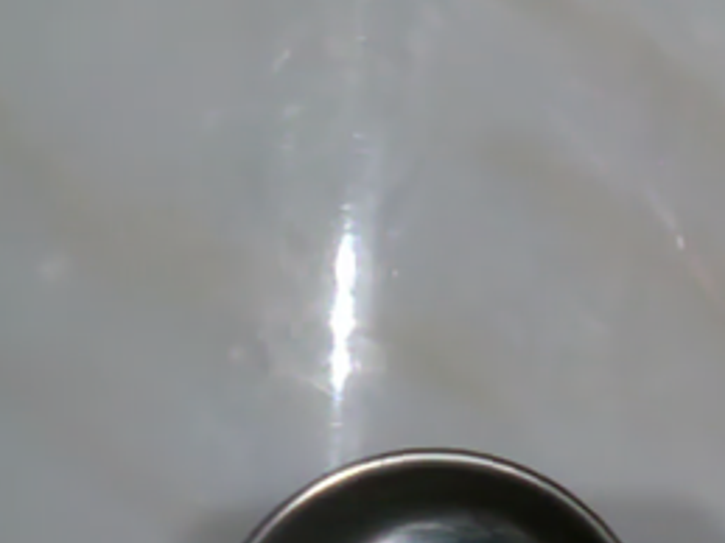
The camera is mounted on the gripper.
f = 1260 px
What's the range from the camera to the surface at 673,474? Reply in plain English.
About 8.8 inches.
i need the depth for the surface at 328,6
Reply in plain English.
The surface at 328,6 sits about 9.1 inches away.
the surface at 270,76 further than 14 inches from cam
No
What's the depth of the surface at 723,158 in this frame? Reply in plain English.
Looks like 9.1 inches.
Work out how far the surface at 690,20 is from the camera's viewpoint. Reply in plain English.
About 9.3 inches.
Depth estimate for the surface at 43,202, please. Reply in plain English.
Its depth is about 8.8 inches.
